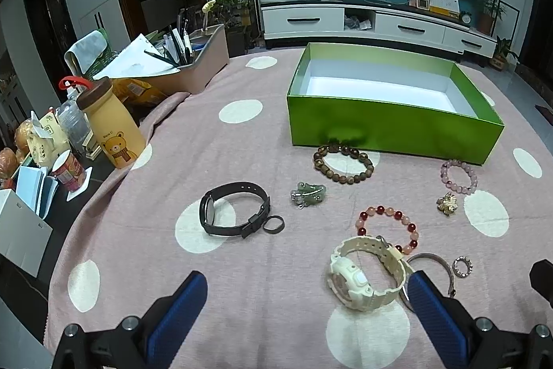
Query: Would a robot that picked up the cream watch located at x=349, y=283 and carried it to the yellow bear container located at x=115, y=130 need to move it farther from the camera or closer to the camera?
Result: Farther
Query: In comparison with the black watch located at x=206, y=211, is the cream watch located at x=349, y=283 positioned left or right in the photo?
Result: Right
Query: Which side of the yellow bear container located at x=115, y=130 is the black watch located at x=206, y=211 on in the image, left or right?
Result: Right
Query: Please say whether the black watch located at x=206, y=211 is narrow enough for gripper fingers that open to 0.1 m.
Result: Yes
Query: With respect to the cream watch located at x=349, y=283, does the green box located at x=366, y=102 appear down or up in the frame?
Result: Up
